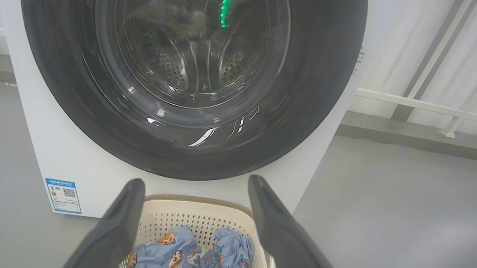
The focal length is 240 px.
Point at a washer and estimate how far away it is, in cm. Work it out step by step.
Pixel: (189, 67)
Edges: (19, 92), (353, 92)
Size in pixels = 353 - 19 = 334 px
Actual size ≈ 60.4 cm
Depth = focal length * actual size / size in pixels = 240 * 60.4 / 334 = 43.4 cm
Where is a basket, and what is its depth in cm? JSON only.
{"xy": [169, 211], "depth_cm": 57.2}
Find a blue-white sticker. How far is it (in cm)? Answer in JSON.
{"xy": [62, 189], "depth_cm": 56.0}
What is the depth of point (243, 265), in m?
0.496
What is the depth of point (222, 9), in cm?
38.9
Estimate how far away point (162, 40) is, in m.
0.429
